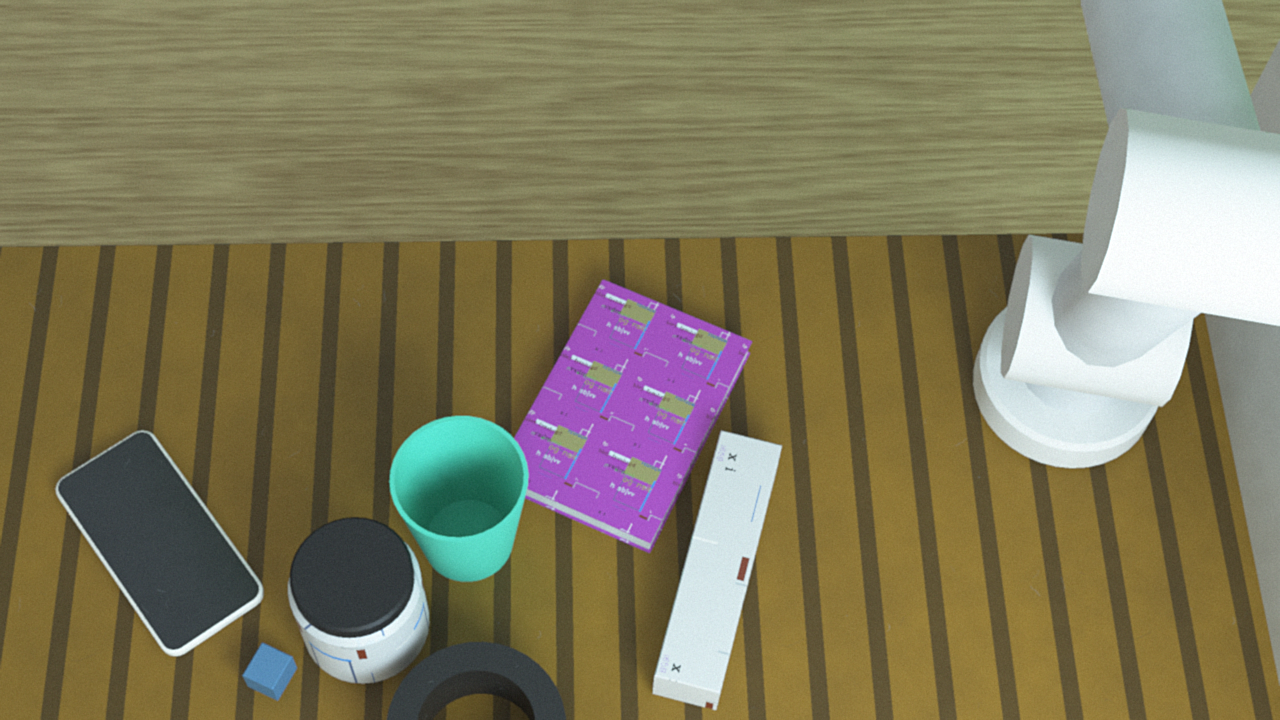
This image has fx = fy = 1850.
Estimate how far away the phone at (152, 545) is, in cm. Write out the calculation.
Actual span ~ 7.7 cm
Endpoints: (111, 574), (206, 508)
Span in the image = sqrt((206 - 111)**2 + (574 - 508)**2) = 116 px
Depth = focal length * actual span / span in the image = 1850 * 7.7 / 116 = 122.8 cm
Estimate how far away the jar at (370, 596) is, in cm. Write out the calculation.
Actual span ~ 8.2 cm
Endpoints: (295, 616), (422, 584)
Span in the image = sqrt((422 - 295)**2 + (616 - 584)**2) = 131 px
Depth = focal length * actual span / span in the image = 1850 * 8.2 / 131 = 115.8 cm
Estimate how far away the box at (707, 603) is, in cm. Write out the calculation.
Actual span ~ 19.0 cm
Endpoints: (683, 701), (749, 438)
Span in the image = sqrt((749 - 683)**2 + (701 - 438)**2) = 271 px
Depth = focal length * actual span / span in the image = 1850 * 19.0 / 271 = 129.7 cm
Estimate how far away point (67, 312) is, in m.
1.37
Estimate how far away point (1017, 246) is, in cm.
141.7
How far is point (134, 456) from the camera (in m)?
1.31
